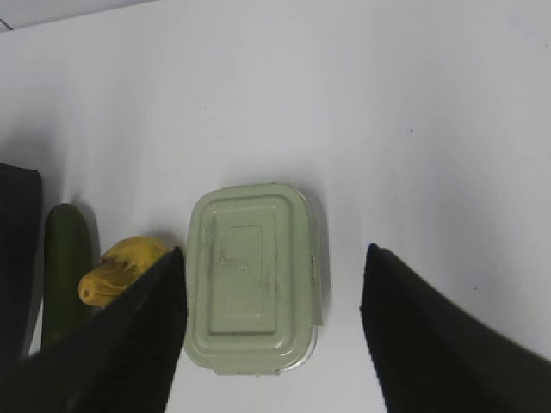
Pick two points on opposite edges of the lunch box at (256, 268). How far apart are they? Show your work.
Real size ≈ 14.3 cm
Opposite edges: (254, 374), (258, 184)
Apparent size = √((258 − 254)² + (374 − 184)²) = 190 px
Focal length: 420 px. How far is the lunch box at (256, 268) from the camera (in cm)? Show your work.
Depth = focal length × real size / apparent size = 420 × 14.3 / 190 = 31.6 cm
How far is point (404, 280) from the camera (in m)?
0.098
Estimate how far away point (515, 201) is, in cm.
34.5
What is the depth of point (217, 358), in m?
0.307
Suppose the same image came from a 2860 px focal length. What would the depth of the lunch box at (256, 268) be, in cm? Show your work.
Depth = focal length × real size / apparent size = 2860 × 14.3 / 190 = 215.3 cm
